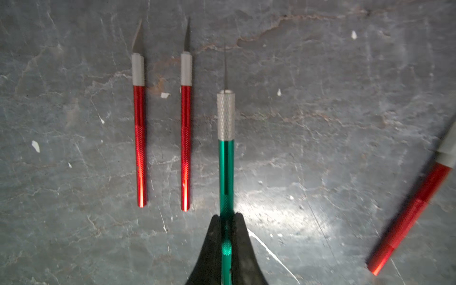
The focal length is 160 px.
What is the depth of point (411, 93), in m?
0.109
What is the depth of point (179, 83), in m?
0.120
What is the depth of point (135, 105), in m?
0.120
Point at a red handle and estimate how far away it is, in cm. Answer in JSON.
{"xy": [138, 89], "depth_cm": 11.8}
